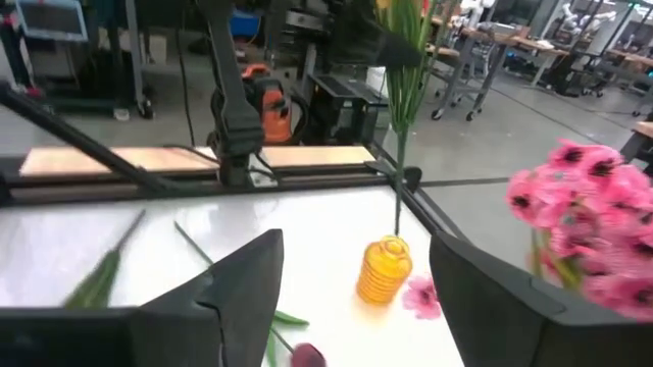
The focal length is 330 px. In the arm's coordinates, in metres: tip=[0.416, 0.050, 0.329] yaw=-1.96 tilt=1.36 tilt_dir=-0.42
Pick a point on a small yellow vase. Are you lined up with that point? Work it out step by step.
Small yellow vase: at (385, 270)
Going straight down, the gripper lands: below the image
Gap right in the image ≈ 0.102 m
Gap up in the image ≈ 0.241 m
Image right, in the arm's axes = (cos(yaw), sin(yaw)) = (cos(-1.96), sin(-1.96)) = (-0.379, -0.925)
Image up, in the arm's axes = (-sin(yaw), cos(yaw)) = (0.925, -0.379)
Move = gap right · image right + gap up · image up = 0.102 · (-0.379, -0.925) + 0.241 · (0.925, -0.379) = (0.184, -0.186) m
New position = tip + move = (0.416, 0.050) + (0.184, -0.186) = (0.600, -0.136) m
Distance to move = √(0.184² + (-0.186)²) = 0.262 m
Lined up (within 0.02 m)? 0.262 ≥ 0.02, so no
